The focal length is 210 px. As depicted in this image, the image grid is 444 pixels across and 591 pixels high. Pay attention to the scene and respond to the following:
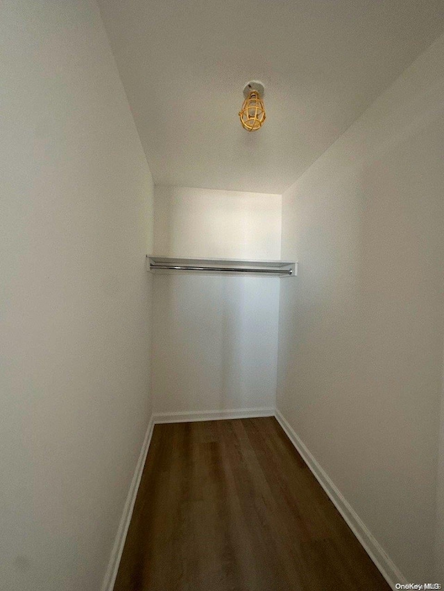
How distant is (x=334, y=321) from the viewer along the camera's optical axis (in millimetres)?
1415

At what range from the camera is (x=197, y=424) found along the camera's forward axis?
2.15 meters

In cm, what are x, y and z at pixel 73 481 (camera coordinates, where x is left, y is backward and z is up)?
(46, -66, -58)

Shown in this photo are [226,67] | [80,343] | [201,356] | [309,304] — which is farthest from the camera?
[201,356]

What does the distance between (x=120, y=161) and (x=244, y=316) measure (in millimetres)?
1658

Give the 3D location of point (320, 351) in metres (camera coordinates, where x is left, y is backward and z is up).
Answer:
(-0.72, -1.56, -0.41)

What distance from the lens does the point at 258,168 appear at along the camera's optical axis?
1812 millimetres

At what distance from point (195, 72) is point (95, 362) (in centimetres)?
137

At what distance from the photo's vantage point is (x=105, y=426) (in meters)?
0.92

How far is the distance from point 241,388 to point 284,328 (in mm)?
786

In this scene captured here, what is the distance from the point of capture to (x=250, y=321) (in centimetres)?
227

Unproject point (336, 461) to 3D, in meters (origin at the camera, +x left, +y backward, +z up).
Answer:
(-0.72, -1.36, -1.05)

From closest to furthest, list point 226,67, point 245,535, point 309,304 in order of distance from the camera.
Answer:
point 226,67
point 245,535
point 309,304

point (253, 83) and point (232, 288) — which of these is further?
point (232, 288)

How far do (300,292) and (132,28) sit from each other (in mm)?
1783

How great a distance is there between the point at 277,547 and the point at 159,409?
55.3 inches

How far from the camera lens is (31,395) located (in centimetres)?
48

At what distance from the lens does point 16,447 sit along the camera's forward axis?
0.44 meters

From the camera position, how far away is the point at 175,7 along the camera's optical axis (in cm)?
78

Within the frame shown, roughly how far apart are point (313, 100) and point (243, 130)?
42 centimetres

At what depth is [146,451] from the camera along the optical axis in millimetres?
1735

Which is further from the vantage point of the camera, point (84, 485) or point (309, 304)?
point (309, 304)

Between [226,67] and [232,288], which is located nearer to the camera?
[226,67]
